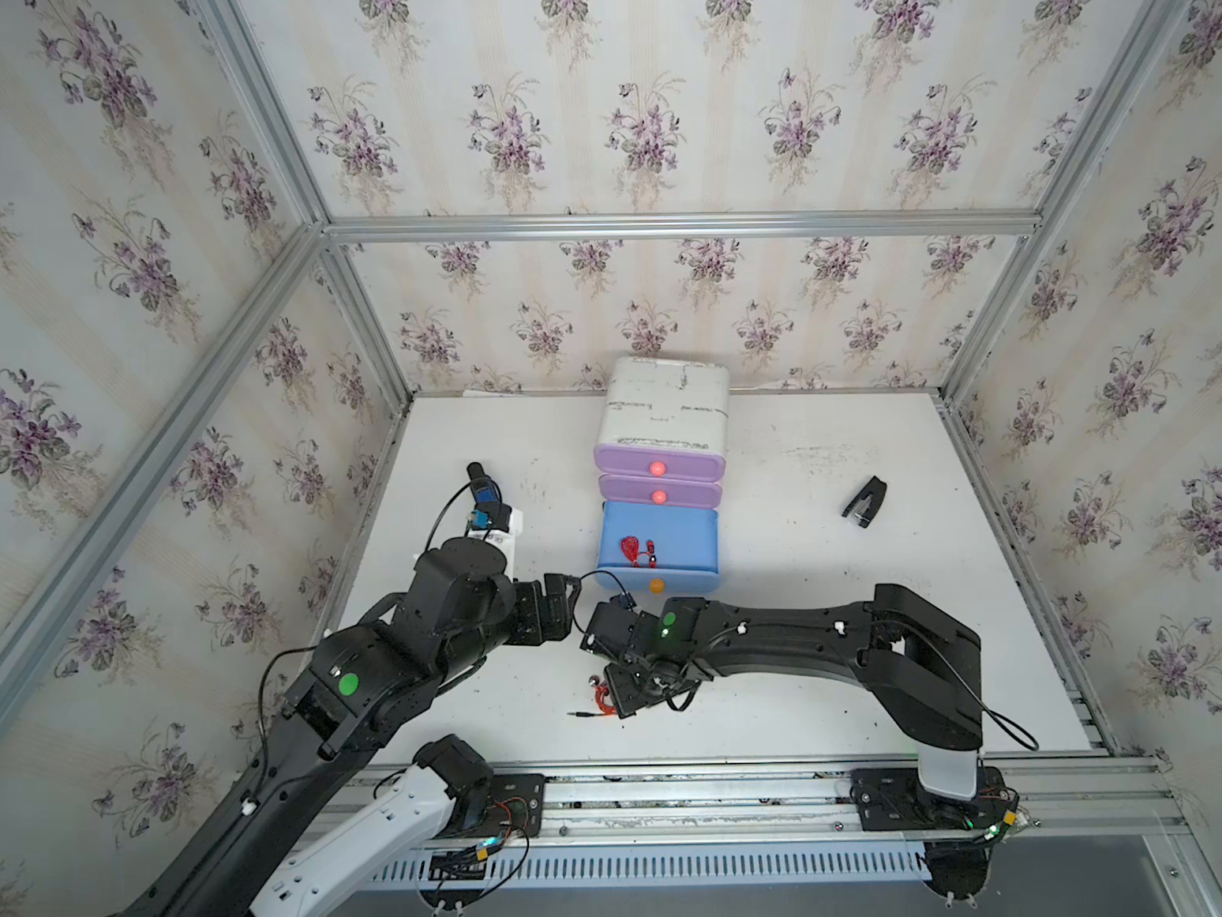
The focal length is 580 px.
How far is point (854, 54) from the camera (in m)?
0.81
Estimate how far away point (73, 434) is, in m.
0.57
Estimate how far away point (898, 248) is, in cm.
103.2
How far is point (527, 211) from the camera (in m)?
0.97
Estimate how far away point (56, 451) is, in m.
0.56
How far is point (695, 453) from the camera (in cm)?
84.6
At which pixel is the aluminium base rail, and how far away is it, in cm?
(1085, 802), 76.5 cm
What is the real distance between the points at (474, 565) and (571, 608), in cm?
17.6
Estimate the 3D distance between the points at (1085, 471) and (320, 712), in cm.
105.8
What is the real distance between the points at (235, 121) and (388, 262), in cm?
28.9
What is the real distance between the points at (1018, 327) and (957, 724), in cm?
87.0
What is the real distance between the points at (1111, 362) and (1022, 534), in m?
0.35
